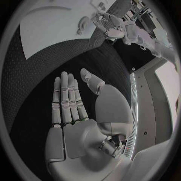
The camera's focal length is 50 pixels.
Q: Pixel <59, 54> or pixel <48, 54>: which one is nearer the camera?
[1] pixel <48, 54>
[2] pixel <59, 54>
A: [1] pixel <48, 54>
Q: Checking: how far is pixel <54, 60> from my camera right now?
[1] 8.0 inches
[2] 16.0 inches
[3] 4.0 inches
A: [1] 8.0 inches
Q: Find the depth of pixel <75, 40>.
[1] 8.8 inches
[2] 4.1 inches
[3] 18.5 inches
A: [1] 8.8 inches
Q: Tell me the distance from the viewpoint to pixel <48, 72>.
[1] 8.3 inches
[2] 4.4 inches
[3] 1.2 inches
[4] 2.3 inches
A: [1] 8.3 inches
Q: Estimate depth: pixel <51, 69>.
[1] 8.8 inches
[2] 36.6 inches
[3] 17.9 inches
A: [1] 8.8 inches
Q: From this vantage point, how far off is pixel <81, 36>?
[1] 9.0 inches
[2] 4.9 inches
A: [1] 9.0 inches
